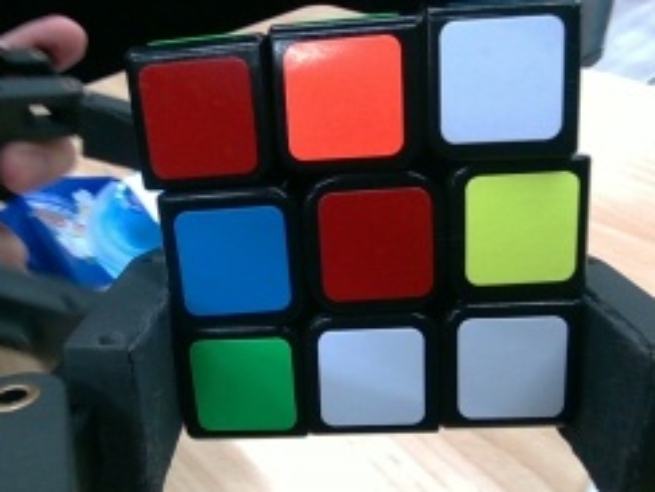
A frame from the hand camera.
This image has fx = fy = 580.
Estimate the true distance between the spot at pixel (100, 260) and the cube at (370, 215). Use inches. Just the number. 9.7
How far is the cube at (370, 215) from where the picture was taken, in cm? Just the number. 7.9
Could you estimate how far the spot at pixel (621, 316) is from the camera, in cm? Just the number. 7.6
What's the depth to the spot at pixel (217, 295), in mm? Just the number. 81
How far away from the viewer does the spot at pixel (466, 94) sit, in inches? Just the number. 2.9
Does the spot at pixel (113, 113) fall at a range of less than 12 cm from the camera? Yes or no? No.
